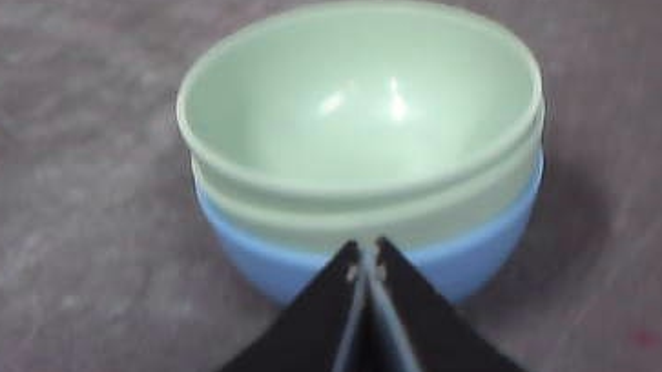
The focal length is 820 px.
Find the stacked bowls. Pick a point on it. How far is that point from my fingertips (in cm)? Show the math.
Where the fingertips would meet: pixel (367, 261), depth: about 13.4 cm
Stacked bowls: pixel (362, 137), depth: about 40.9 cm
Ahead = object depth - fingertip depth = 40.9 - 13.4 = 27.5 cm
Right of the fingertips: about -0.3 cm
Down from the fingertips: about -0.9 cm
Distance = sqrt(ahead^2 + right^2 + down^2) = sqrt(27.5^2 + (-0.3)^2 + (-0.9)^2) = 27.5 cm
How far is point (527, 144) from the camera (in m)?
0.29
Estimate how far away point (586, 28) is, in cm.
54.1
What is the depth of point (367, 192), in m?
0.26
